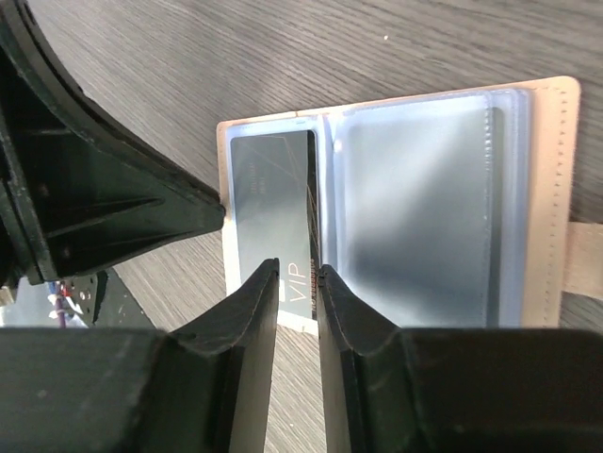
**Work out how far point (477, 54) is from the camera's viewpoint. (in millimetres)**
around 116 millimetres

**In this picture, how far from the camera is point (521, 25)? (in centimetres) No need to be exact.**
around 11 centimetres

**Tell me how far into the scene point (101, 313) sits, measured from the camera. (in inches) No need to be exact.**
around 14 inches

